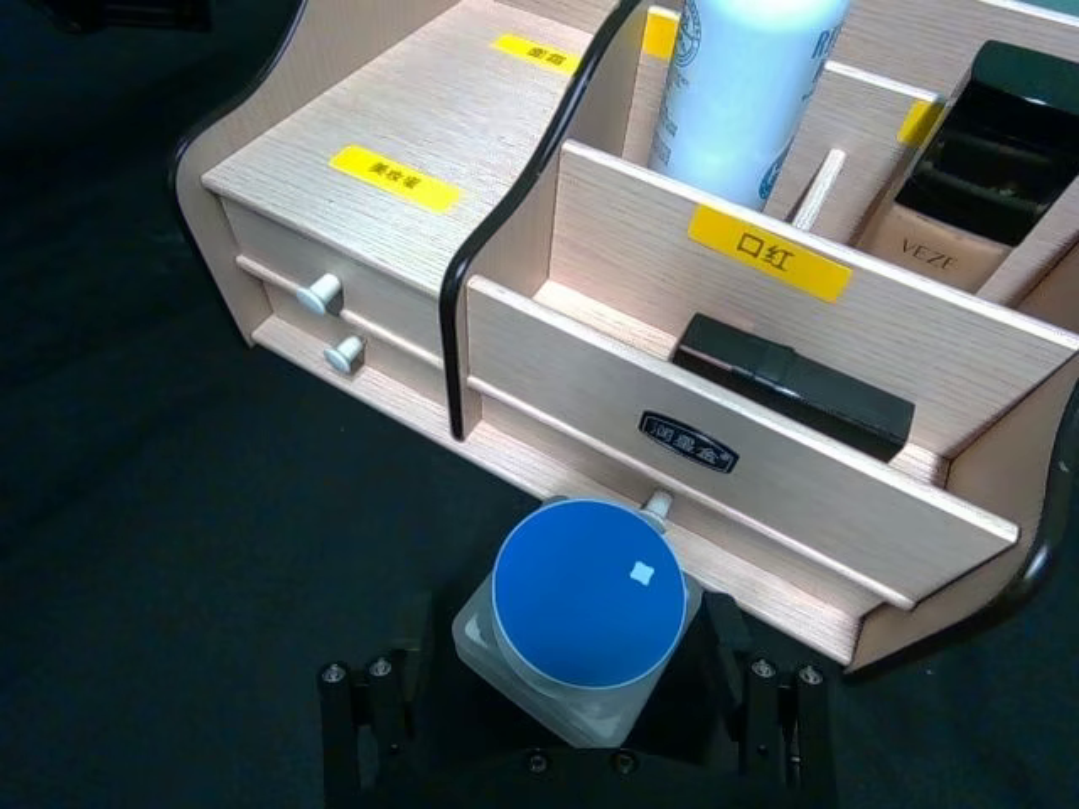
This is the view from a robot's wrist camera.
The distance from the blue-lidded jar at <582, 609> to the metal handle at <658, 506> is 6.3 centimetres.
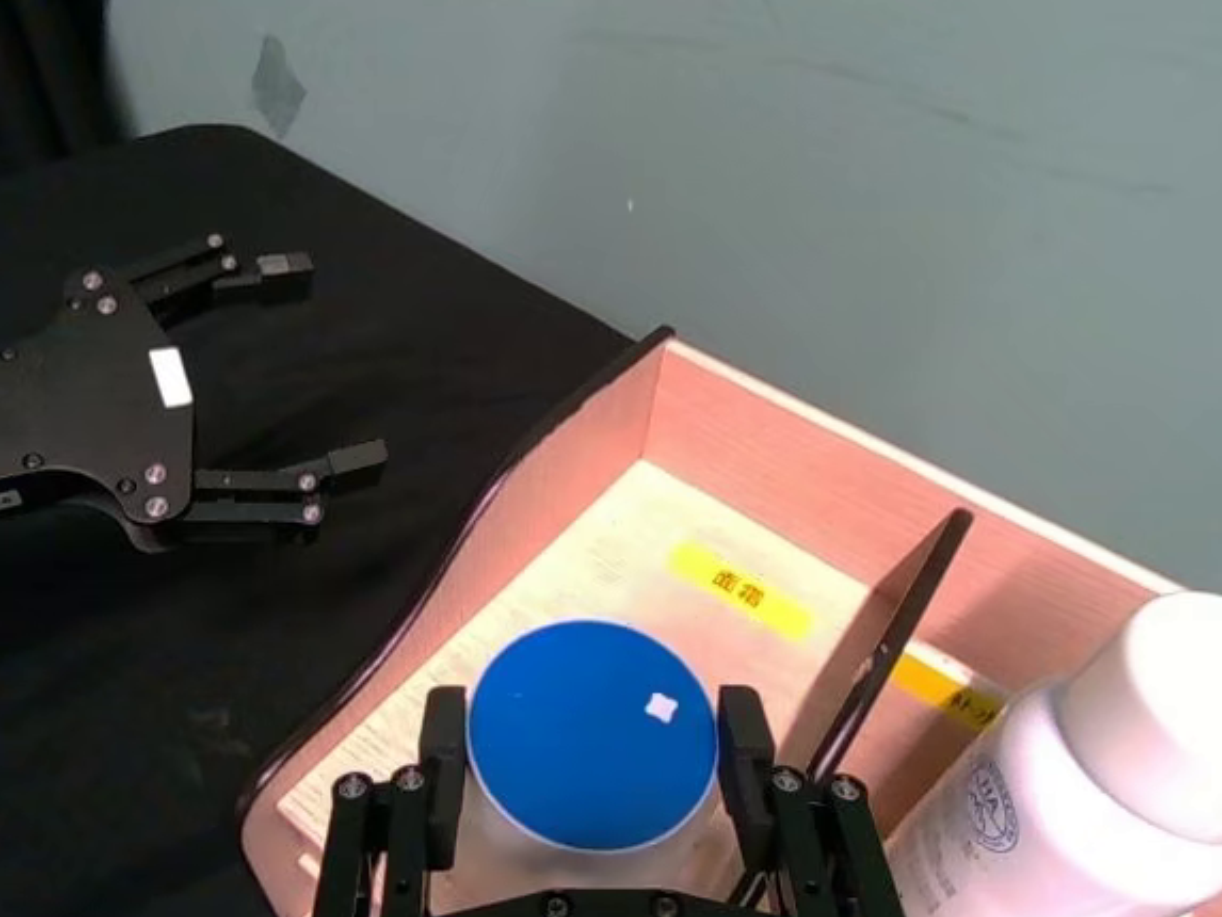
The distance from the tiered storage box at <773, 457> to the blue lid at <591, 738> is 14.6 centimetres.
